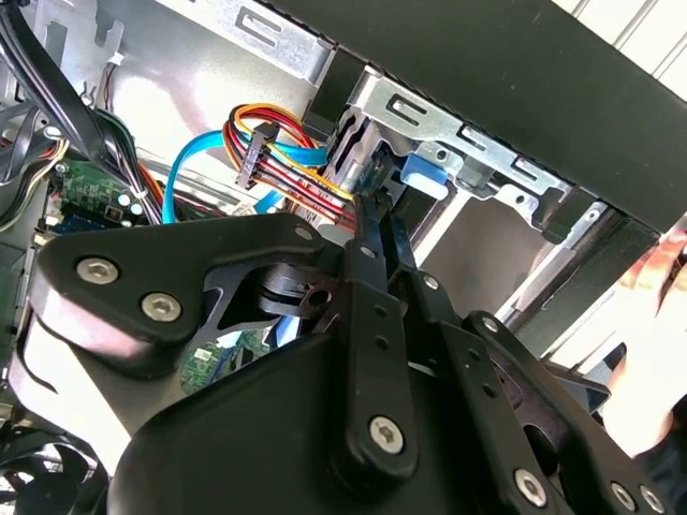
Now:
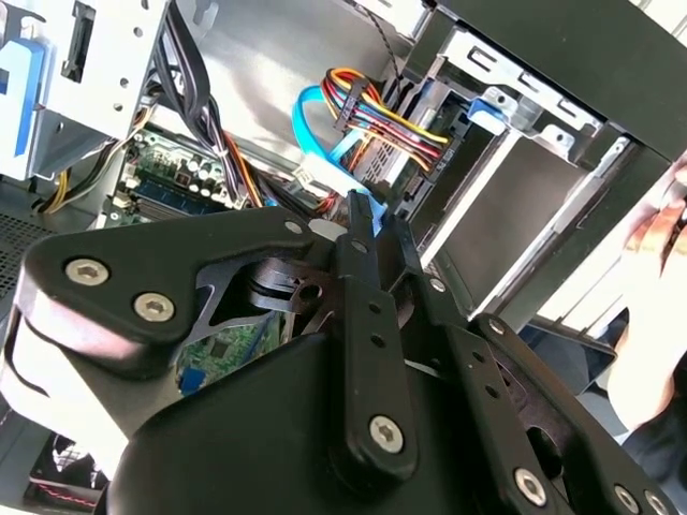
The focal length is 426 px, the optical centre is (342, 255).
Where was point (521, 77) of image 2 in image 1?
[460, 132]
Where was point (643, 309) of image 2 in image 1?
[639, 348]
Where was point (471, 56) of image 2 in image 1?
[392, 106]
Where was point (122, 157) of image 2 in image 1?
[45, 189]
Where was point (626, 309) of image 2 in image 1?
[622, 344]
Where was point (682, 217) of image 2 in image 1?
[683, 252]
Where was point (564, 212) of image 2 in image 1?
[526, 289]
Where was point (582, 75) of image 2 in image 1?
[540, 131]
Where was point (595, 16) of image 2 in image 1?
[554, 57]
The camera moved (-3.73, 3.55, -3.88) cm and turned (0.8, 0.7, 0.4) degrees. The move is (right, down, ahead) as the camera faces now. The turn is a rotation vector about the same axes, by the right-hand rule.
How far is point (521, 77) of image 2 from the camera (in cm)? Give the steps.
Match in image 1: (460, 132)
Lens distortion: small
With the camera's turn undone = (460, 132) rotated by (-0.8, -0.7, -0.4) degrees = (453, 138)
Disparity in x = 453 − 521 = -68 px
Pixels from centre = 453 − 342 = 111 px
Depth = (focal length × move right − pixels from centre × move ahead) ÷ disparity = (426 × (-3.73) − 111 × (-3.88)) ÷ (-68) = (-1588.98 − (-430.68)) ÷ (-68) = -1158.3 ÷ (-68) = 17.0 cm
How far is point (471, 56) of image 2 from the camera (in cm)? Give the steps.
Match in image 1: (392, 106)
Lens distortion: small
With the camera's turn undone = (392, 106) rotated by (-0.8, -0.7, -0.4) degrees = (385, 113)
Disparity in x = 385 − 471 = -86 px
Pixels from centre = 385 − 342 = 43 px
Depth = (focal length × move right − pixels from centre × move ahead) ÷ disparity = (426 × (-3.73) − 43 × (-3.88)) ÷ (-86) = (-1588.98 − (-166.84)) ÷ (-86) = -1422.14 ÷ (-86) = 16.5 cm
